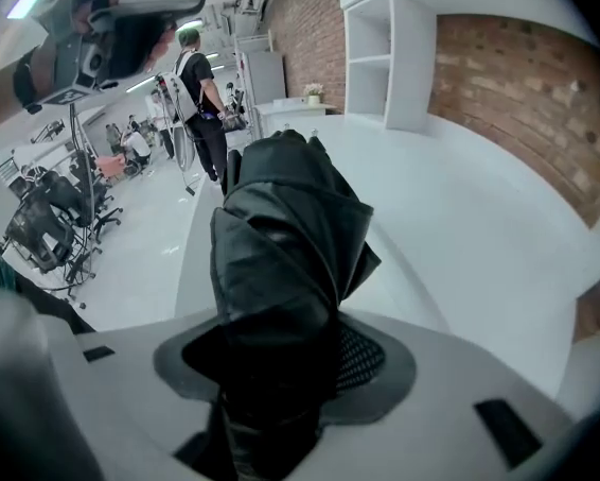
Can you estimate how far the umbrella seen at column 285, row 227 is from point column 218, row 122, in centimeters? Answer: It comes to 154.8 cm.
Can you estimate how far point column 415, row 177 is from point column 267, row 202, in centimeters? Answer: It comes to 32.4 cm.
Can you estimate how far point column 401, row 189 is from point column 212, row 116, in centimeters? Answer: It comes to 150.0 cm.
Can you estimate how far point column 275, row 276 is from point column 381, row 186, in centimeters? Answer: It comes to 26.2 cm.
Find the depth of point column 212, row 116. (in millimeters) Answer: Close to 997 mm.
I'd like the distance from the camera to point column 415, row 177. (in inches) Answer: Around 10.6 in.
